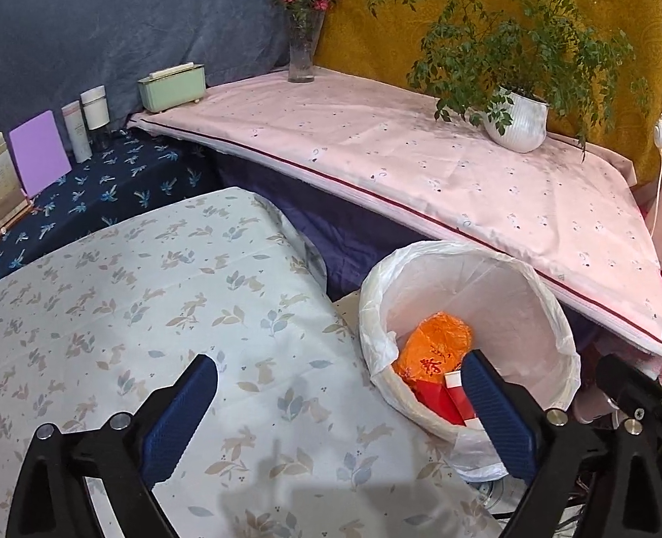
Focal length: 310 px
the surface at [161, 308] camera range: 0.30 metres
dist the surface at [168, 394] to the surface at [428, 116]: 0.80 metres
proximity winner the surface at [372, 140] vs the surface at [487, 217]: The surface at [487, 217]
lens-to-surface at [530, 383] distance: 0.29 metres
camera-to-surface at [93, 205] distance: 0.51 metres
